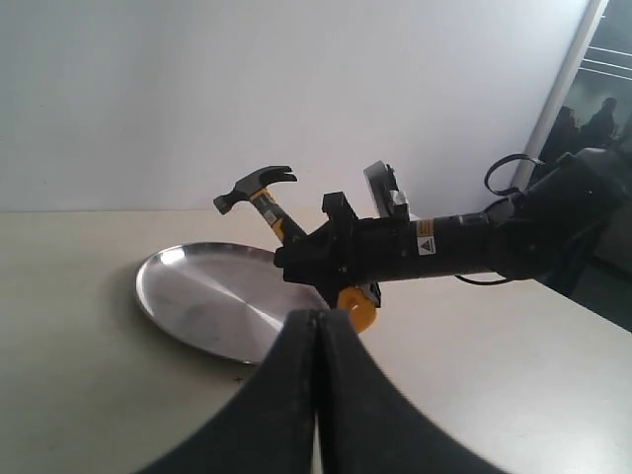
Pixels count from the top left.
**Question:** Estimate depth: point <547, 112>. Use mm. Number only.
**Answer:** 1208

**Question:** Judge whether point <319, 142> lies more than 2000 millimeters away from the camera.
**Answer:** no

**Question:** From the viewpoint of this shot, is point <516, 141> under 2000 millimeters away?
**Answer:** yes

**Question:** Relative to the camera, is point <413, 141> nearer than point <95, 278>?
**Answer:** no

